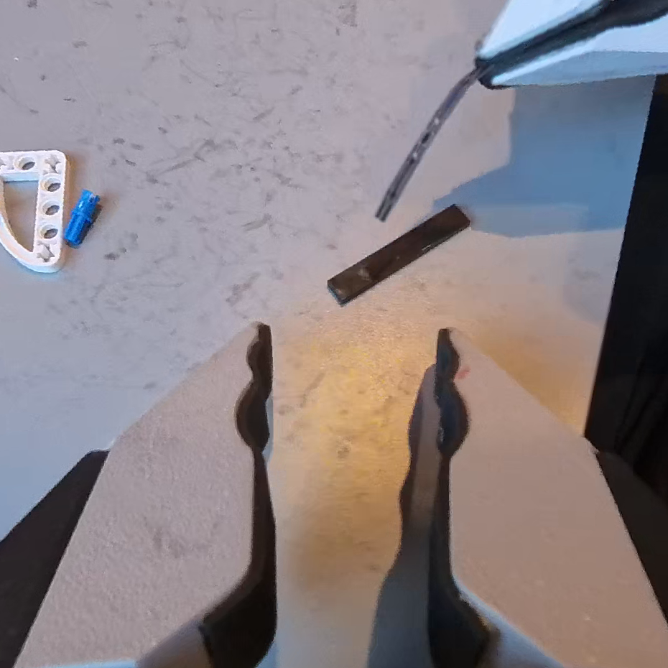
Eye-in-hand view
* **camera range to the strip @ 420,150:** 19 centimeters
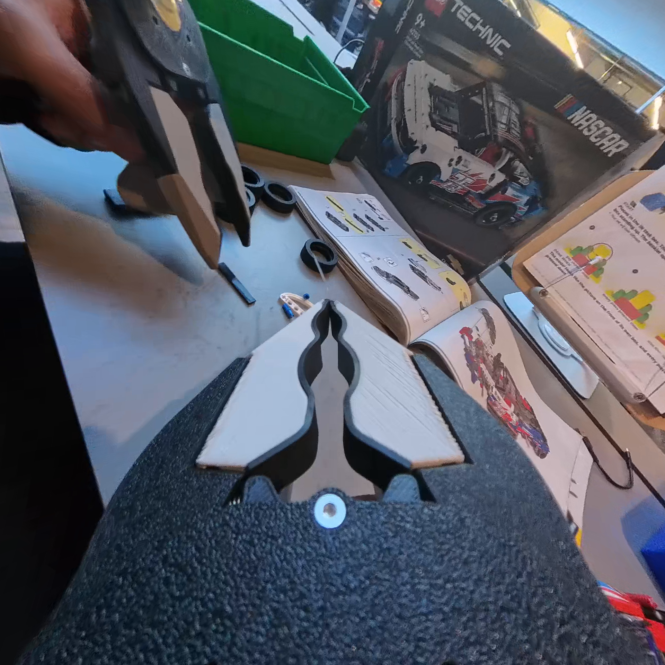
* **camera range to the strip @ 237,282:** 25 centimeters
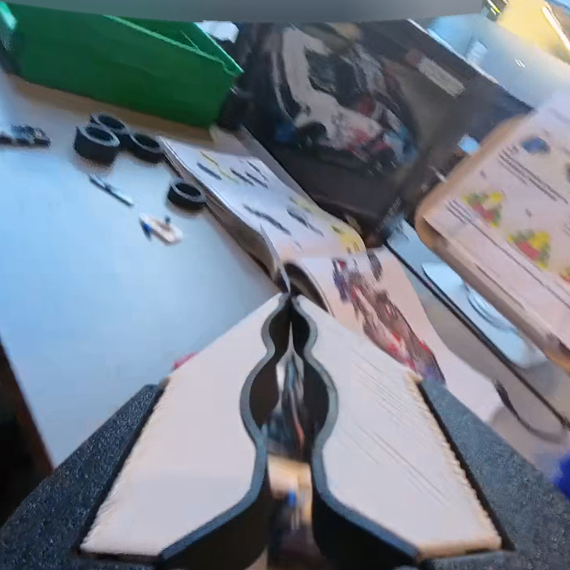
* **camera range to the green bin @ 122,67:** 61 centimeters
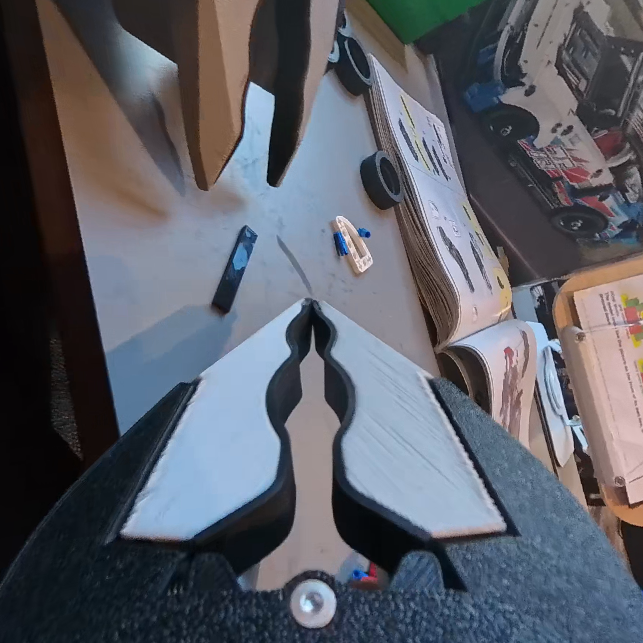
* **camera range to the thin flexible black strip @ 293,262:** 22 centimeters
